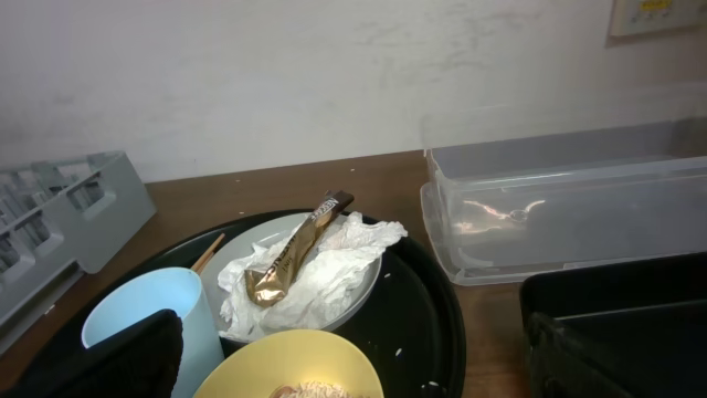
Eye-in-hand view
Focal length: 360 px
what is distance of the black tray at pixel (x=619, y=304) to the camera

277 mm

From the camera, how far is the plate at pixel (x=245, y=249)?

407 mm

What is the true 3D distance from the black tray at pixel (x=619, y=304) to the yellow bowl at pixel (x=298, y=359)?

249 mm

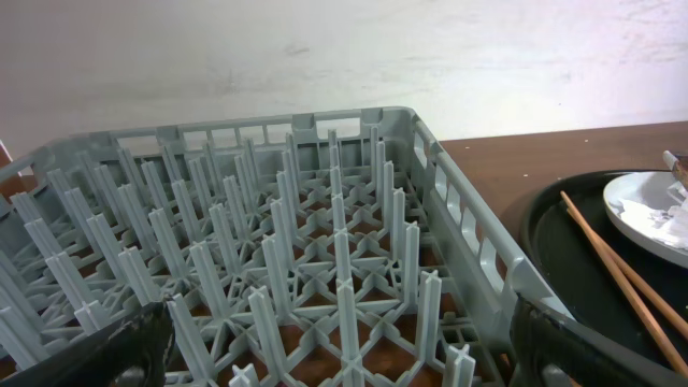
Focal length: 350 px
what is distance of the dishwasher rack at pixel (x=321, y=247) to the camera

356 mm

From the camera, how far is the chopsticks at pixel (x=621, y=268)?

321 mm

What is the true 3D distance from the chopsticks at pixel (x=621, y=268) to the dishwasher rack at pixel (x=321, y=247)?

283 mm

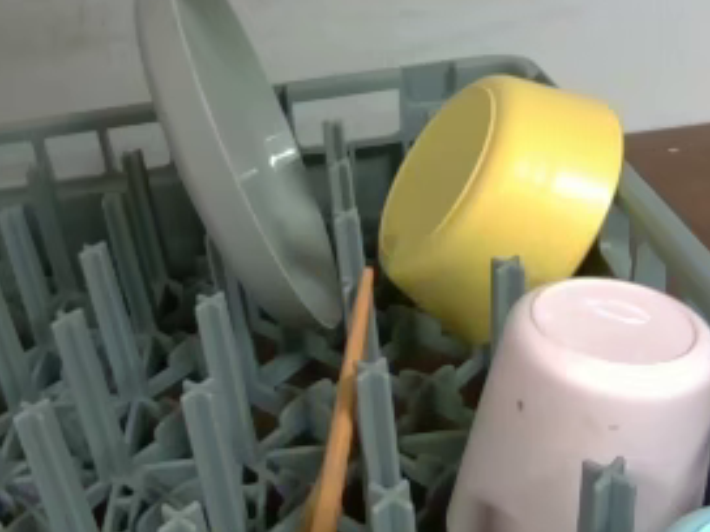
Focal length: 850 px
what is distance of point (x=168, y=371) to the camera

397 mm

From the camera, how far is point (x=492, y=212)?

324 mm

What is the true 3D distance from point (x=439, y=374) to point (x=150, y=488)?

130 mm

